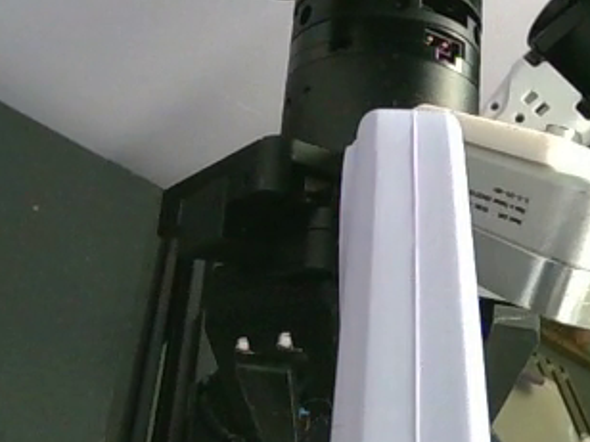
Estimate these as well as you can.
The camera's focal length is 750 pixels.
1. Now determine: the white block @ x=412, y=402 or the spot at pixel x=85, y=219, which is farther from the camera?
The spot at pixel x=85, y=219
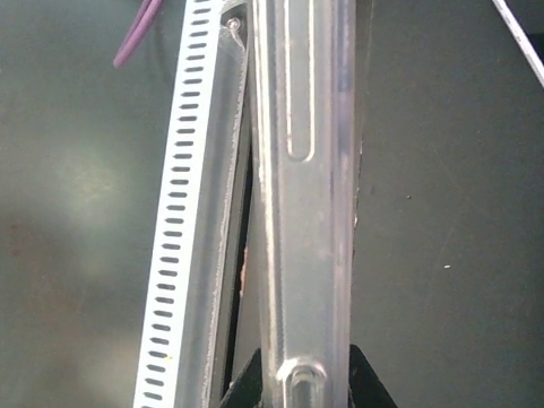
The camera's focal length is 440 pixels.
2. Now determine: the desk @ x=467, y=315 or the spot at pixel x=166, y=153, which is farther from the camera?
The spot at pixel x=166, y=153
